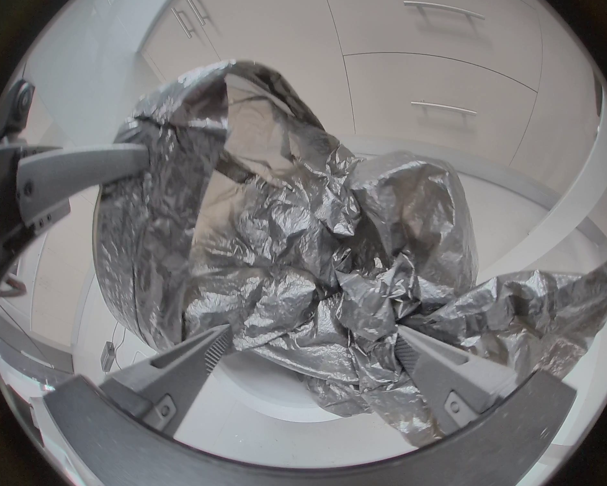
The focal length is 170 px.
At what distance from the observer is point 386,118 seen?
0.348m

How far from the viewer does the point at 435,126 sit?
292mm

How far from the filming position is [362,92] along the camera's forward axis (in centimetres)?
31.3

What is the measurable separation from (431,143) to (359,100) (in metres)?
0.223

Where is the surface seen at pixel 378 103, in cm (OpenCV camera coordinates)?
(18.8, -34.9, 32.0)

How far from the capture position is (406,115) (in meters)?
0.312

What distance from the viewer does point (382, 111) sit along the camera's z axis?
13.19 inches

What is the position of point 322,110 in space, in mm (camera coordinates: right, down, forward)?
(55, -384, 407)

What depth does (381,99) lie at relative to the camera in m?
0.308

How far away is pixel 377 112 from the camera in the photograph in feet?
1.131

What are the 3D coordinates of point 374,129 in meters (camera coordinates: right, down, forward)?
(0.199, -0.317, 0.393)

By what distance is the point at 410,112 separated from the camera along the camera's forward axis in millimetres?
299

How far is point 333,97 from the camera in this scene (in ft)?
1.174
